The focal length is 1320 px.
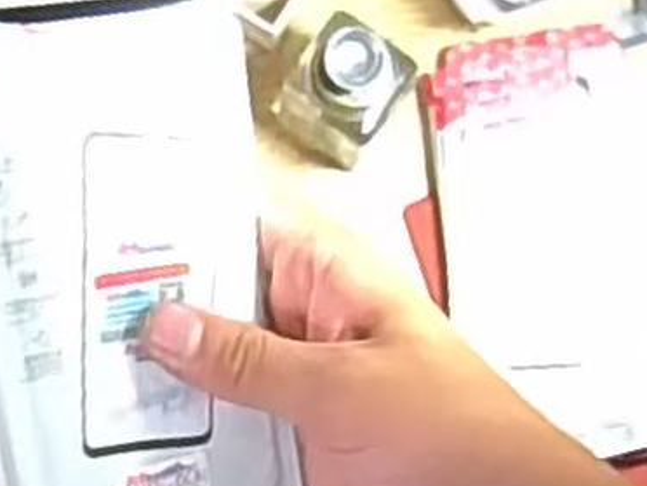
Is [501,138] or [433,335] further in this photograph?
[501,138]

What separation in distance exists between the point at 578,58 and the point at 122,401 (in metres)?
0.39

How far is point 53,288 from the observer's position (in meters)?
0.37

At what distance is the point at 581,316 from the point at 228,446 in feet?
1.06

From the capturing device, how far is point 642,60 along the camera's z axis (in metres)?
0.71

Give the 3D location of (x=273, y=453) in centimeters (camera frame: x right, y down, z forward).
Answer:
(-1.6, 6.7, 41.7)

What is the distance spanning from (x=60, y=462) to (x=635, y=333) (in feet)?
1.26

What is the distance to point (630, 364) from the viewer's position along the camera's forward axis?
2.218ft

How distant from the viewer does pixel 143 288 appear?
15.19 inches

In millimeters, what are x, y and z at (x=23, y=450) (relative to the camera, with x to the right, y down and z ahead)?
(-83, 58, 372)

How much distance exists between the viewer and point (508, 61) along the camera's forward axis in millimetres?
699

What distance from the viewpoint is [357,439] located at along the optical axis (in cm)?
36.8

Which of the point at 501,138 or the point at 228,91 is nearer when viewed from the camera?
the point at 228,91

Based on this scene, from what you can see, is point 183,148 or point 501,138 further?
point 501,138

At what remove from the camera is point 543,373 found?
692 mm

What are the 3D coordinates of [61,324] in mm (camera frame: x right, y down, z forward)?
(-72, 23, 374)

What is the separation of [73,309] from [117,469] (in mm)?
50

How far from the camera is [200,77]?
38.9cm

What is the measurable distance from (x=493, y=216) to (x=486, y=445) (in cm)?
34.1

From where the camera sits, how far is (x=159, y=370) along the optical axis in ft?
1.28
